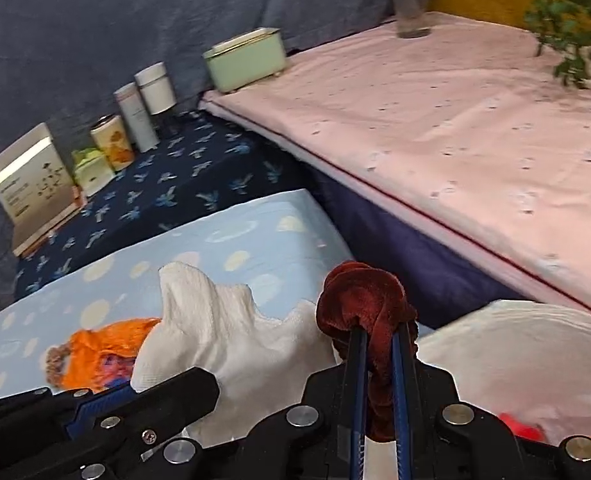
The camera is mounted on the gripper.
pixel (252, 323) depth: 0.166 metres
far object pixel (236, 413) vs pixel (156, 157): pixel (156, 157)
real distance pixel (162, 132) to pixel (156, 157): 0.140 metres
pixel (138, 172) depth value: 0.920 metres
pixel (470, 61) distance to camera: 0.683 metres
